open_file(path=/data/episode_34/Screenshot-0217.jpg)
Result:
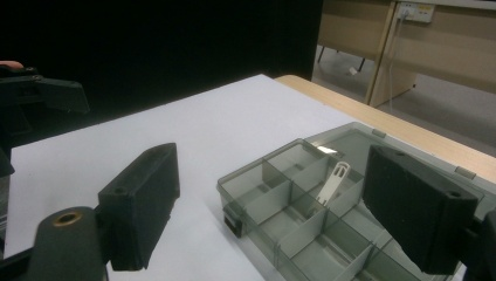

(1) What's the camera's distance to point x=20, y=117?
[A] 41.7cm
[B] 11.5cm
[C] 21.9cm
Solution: C
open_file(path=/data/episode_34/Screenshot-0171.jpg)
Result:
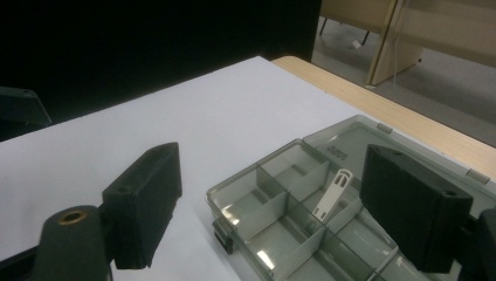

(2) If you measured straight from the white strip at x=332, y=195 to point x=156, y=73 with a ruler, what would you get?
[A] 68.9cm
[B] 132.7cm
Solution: A
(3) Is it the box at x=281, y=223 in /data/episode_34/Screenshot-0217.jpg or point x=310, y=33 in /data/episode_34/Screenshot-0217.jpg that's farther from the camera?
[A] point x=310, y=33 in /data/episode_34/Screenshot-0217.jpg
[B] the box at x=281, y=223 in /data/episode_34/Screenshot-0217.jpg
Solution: A
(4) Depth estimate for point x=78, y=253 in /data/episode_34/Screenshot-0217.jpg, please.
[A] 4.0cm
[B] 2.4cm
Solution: A
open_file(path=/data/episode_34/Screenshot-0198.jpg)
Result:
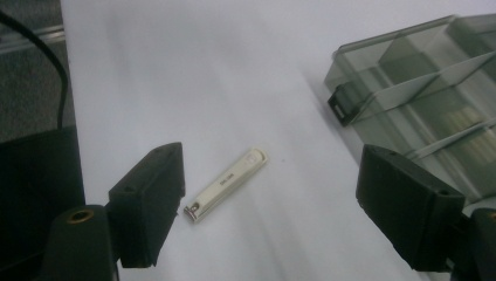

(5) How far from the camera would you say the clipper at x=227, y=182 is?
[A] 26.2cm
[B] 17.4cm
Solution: B
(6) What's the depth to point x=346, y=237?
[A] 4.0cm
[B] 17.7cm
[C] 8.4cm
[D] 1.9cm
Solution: B
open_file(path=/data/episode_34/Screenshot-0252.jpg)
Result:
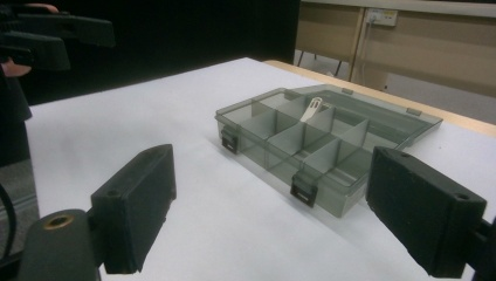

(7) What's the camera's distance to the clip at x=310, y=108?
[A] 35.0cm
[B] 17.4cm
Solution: A
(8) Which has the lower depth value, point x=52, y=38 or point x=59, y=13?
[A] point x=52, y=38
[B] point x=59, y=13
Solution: A
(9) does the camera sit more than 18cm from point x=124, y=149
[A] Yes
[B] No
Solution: A
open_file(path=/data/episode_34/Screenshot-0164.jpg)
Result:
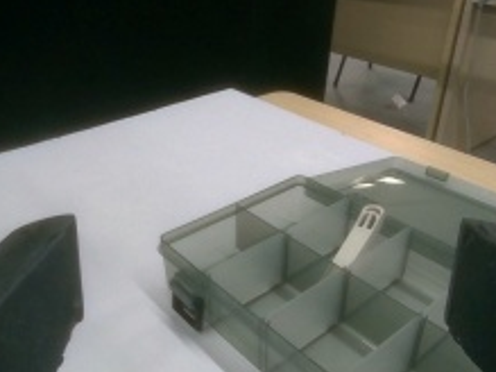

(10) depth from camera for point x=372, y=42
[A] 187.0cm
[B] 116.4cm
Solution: A
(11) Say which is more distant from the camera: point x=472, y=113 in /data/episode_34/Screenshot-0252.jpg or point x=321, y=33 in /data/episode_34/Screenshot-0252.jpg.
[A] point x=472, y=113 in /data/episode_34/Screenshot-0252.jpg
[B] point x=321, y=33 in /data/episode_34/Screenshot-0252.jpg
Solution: B
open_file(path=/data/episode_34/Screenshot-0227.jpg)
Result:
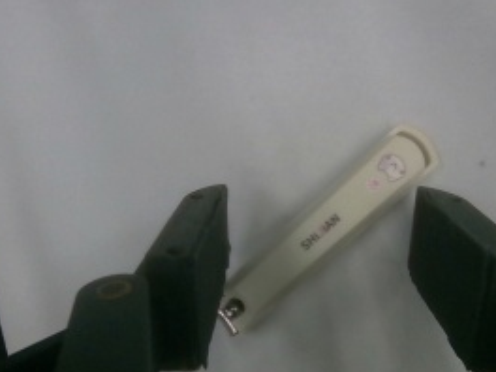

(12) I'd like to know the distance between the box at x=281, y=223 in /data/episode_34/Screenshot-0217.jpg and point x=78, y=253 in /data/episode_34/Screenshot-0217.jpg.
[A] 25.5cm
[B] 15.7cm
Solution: A
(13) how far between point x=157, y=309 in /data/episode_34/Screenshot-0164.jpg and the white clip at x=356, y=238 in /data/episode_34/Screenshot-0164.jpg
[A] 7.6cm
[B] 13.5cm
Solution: B
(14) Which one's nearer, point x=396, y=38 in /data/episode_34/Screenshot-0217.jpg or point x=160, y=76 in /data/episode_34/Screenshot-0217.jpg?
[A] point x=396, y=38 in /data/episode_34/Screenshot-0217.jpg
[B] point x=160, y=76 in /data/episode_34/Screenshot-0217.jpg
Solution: B
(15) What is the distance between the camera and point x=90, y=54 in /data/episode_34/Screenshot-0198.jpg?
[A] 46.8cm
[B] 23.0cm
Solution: B
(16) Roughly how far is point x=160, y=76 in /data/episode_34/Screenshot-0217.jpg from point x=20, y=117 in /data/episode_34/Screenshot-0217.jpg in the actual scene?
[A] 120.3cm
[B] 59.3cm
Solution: B
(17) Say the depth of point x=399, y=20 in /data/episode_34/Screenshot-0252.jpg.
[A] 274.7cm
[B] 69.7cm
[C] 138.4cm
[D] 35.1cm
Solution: C
